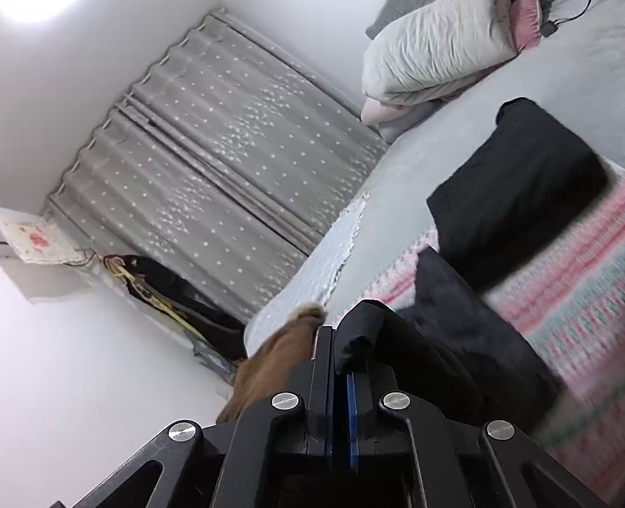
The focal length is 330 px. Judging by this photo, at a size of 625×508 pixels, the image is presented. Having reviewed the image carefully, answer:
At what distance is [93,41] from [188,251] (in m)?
1.95

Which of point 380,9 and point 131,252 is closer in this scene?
point 380,9

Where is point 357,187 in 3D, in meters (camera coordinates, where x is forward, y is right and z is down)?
(3.037, 0.416, -0.627)

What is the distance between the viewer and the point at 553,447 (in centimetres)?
21.2

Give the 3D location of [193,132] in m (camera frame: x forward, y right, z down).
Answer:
(2.680, -1.085, -1.066)

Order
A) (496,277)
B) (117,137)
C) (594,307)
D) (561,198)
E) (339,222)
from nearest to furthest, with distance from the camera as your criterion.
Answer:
(594,307) → (561,198) → (496,277) → (339,222) → (117,137)

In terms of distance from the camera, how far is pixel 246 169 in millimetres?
2801

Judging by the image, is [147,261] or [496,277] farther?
[147,261]

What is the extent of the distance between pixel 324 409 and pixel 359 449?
1.6 cm

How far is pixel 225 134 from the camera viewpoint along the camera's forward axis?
275.5 cm

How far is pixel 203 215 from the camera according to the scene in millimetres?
2712

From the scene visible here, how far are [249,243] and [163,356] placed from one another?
118.9cm

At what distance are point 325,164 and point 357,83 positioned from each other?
2.758 ft

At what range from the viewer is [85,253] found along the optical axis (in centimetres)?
241.4

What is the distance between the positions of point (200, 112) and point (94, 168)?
112.0 cm

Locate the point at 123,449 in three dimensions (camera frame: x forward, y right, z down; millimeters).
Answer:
(1036, -806, 814)

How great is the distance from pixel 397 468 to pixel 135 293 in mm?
2908

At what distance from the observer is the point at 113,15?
167.5cm

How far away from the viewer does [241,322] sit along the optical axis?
2.69 m

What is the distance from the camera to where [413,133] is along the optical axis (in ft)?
5.63

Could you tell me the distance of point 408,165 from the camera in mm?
1347

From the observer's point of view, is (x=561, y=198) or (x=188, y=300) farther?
(x=188, y=300)

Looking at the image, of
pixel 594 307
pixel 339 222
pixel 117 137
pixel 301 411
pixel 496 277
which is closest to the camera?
pixel 301 411
